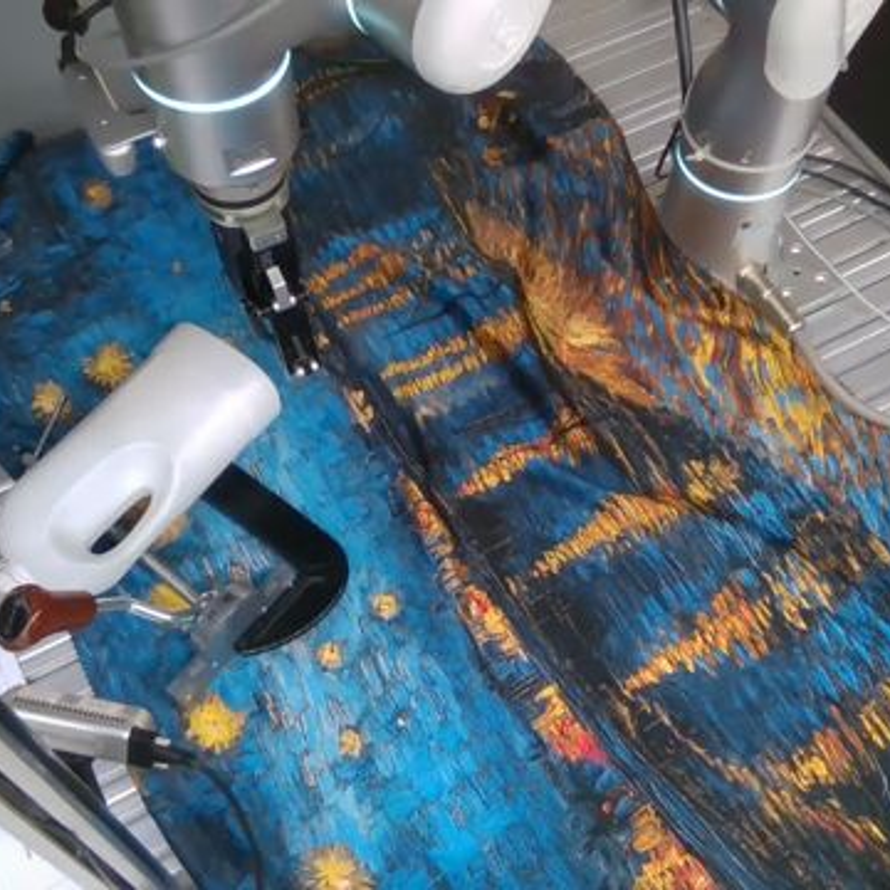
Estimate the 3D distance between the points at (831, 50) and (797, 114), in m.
0.072
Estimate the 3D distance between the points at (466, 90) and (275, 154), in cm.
15.2
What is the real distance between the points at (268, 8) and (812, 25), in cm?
47.3
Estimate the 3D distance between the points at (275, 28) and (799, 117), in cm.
53.5
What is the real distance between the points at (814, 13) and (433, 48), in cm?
40.7
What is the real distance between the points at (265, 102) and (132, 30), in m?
0.092
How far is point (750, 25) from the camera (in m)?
0.946
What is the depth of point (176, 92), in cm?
69.9
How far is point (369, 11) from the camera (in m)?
0.672
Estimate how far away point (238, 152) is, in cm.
74.5
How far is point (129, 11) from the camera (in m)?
0.656
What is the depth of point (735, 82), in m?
1.005
